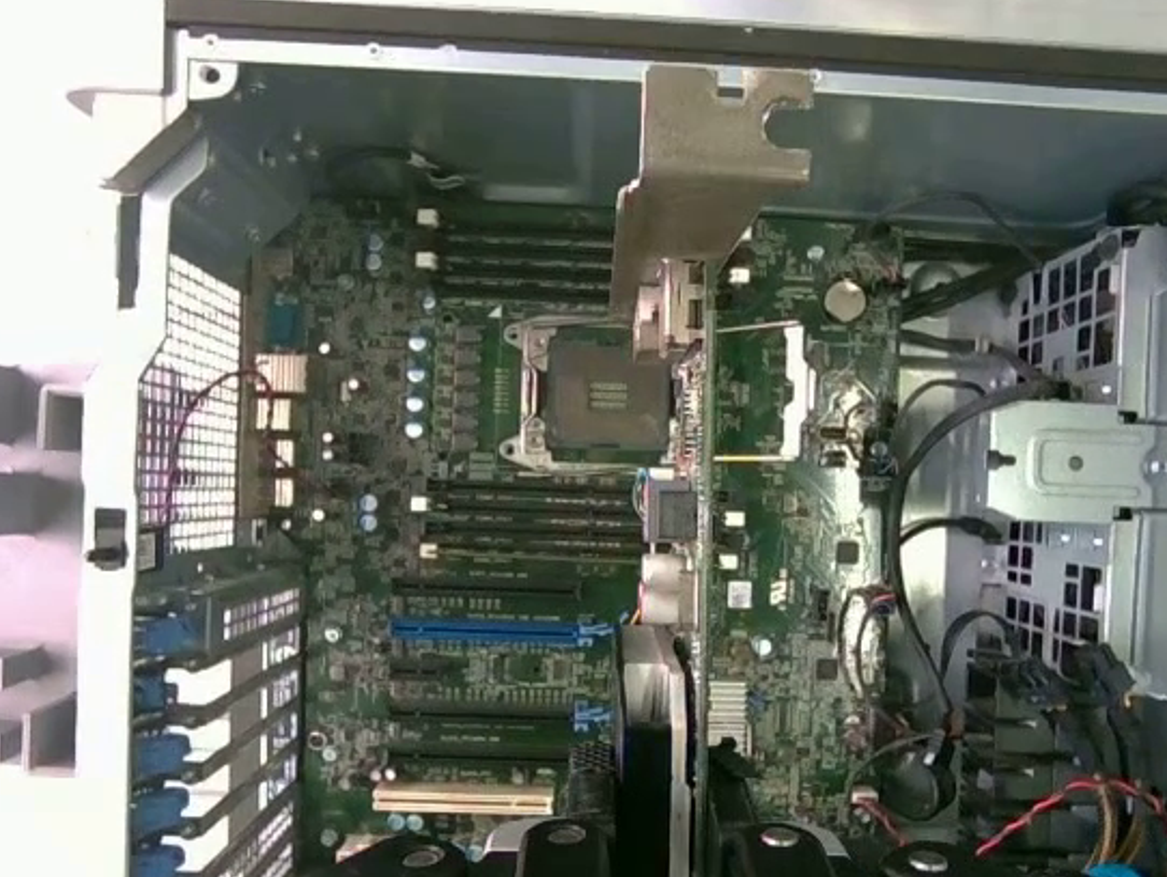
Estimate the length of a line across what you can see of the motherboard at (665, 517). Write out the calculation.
Physical size ≈ 28.6 cm
Endpoints: (286, 533), (873, 509)
Size in the image = √((873 - 286)² + (533 - 509)²) = 587 px
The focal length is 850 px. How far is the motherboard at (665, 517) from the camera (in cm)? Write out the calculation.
Distance = focal length × physical size / size in the image = 850 × 28.6 / 587 = 41.4 cm
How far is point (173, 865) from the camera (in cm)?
29.6
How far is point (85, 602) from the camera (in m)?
0.260
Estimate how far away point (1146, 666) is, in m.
0.340
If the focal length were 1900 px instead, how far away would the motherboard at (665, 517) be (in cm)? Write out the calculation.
Distance = focal length × physical size / size in the image = 1900 × 28.6 / 587 = 92.6 cm
